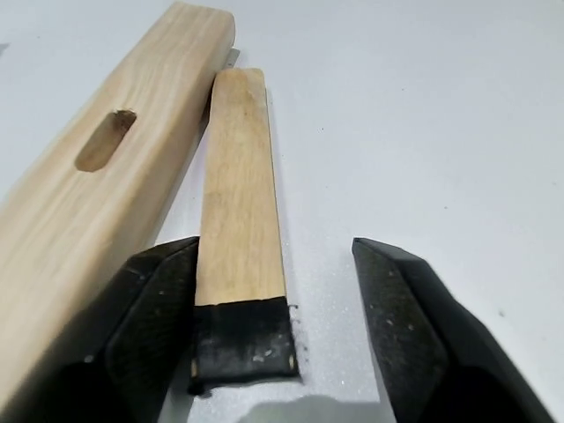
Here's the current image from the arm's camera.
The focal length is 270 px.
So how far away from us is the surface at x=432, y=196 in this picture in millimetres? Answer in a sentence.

It's 118 mm away.

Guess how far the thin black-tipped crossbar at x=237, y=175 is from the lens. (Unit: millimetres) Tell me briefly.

About 103 mm from the camera.

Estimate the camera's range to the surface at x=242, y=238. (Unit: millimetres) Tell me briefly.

Close to 90 mm.

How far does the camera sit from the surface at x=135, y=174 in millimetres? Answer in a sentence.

It's roughly 93 mm from the lens.

